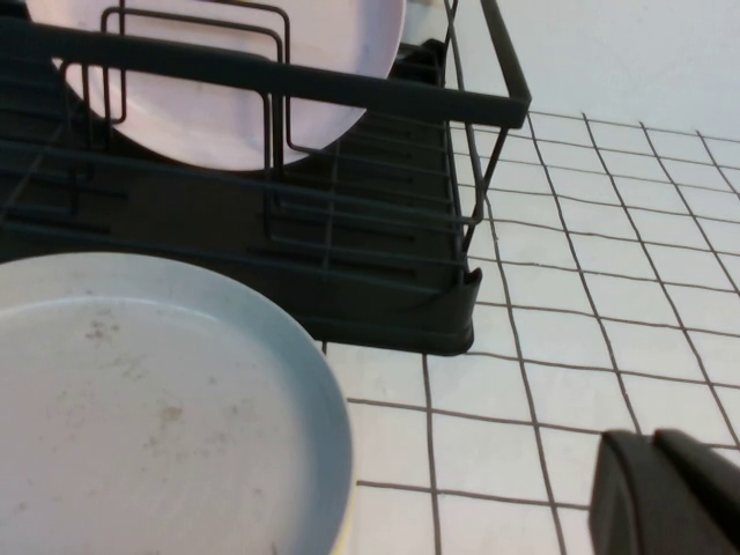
### Give me the range from the camera to the gridded table @ x=578, y=289.
Around 39.5 centimetres.

### Am I right that the surface at x=23, y=268 is closer to the camera than the surface at x=182, y=130, or not?
Yes.

### From the camera, how far is the surface at x=56, y=475?
Around 25.6 centimetres.

### How far are the surface at x=657, y=276 and the surface at x=23, y=268 from each other?
Around 33.8 centimetres.

### Please report the distance between the lens and the surface at x=508, y=145.
Around 50.6 centimetres.

